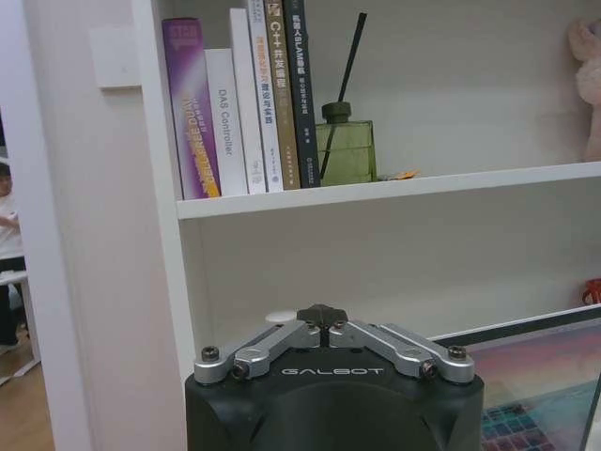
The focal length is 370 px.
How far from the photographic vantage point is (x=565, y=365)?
13.86 inches

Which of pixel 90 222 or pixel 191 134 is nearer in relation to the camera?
pixel 191 134

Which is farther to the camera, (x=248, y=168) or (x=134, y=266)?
(x=134, y=266)

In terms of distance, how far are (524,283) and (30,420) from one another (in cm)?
259.2

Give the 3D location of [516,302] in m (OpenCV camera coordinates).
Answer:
(0.424, 0.141, 0.727)

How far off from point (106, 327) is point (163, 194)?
0.36 meters

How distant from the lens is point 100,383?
1.974 ft

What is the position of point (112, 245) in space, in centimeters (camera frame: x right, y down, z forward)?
(-30.4, 2.4, 59.1)

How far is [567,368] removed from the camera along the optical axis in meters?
0.35

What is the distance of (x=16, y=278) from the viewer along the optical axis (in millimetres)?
2697

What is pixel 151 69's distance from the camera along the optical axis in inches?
13.86

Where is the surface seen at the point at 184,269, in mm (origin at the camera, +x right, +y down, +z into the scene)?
(-117, 38, 369)

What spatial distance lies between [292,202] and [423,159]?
0.38 m

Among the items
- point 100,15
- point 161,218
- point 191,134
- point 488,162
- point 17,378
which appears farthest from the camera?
point 17,378

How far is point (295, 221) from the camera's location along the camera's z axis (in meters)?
0.63

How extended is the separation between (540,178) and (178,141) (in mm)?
429

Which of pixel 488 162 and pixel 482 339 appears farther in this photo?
pixel 488 162

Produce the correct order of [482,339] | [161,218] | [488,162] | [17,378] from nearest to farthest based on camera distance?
[482,339] → [161,218] → [488,162] → [17,378]

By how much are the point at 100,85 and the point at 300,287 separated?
0.46 m

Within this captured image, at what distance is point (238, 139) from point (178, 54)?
0.11m

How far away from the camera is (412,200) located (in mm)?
672

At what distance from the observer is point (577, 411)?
1.245 feet

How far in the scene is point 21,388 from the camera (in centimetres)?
249.3
